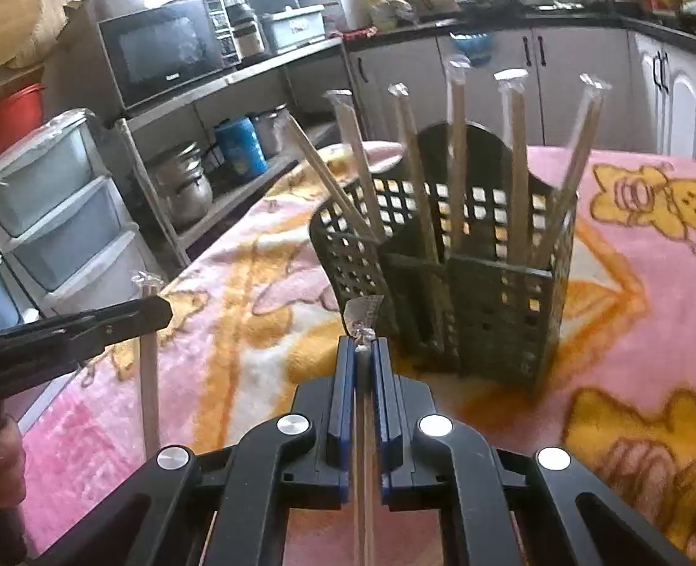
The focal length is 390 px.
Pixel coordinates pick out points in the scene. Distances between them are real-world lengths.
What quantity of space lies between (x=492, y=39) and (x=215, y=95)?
1.18 m

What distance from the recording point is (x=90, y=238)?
789 mm

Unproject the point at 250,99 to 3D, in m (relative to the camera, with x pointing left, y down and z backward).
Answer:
(0.467, -0.847, -1.611)

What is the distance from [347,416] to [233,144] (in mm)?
1210

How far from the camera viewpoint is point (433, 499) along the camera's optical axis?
0.07 meters

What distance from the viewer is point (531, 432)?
219 millimetres

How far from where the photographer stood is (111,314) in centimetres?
17.6

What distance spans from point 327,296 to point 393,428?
314 millimetres

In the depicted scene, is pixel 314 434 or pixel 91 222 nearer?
pixel 314 434

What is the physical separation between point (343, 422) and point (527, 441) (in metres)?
0.19

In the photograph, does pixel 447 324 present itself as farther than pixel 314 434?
Yes

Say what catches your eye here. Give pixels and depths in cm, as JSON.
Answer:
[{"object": "basket", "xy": [454, 293], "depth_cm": 23.0}]

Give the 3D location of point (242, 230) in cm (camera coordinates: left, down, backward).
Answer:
(16.4, -8.0, -57.7)

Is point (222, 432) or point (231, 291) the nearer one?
point (222, 432)

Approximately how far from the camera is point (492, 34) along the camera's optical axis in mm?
1231

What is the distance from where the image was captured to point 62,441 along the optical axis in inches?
12.34

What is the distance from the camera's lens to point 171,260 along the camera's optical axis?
1009 mm

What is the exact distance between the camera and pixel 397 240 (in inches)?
10.01
